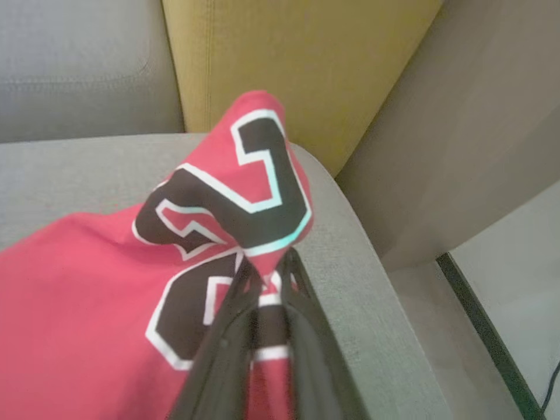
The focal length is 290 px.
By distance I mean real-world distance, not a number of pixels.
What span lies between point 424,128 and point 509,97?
122 millimetres

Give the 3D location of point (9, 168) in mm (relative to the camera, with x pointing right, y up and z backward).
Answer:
(-247, 38, -248)

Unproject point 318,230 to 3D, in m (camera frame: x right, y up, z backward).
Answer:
(0.038, -0.020, -0.283)

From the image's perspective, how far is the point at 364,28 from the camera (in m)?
0.341

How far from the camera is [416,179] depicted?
48.4 cm

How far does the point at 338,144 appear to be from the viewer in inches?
19.37

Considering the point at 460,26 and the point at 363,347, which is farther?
the point at 460,26

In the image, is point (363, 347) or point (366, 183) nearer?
point (363, 347)

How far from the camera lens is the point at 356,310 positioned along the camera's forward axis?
23.7 cm

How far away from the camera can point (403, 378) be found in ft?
0.696

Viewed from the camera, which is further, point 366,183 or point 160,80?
point 366,183

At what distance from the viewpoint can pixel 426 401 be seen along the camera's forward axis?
20.7 cm

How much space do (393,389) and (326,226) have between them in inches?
5.93

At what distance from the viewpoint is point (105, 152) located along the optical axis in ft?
0.951

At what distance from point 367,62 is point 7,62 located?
46.3cm

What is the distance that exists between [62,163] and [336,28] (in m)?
0.318

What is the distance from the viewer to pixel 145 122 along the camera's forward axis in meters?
0.424

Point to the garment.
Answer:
[69,291]
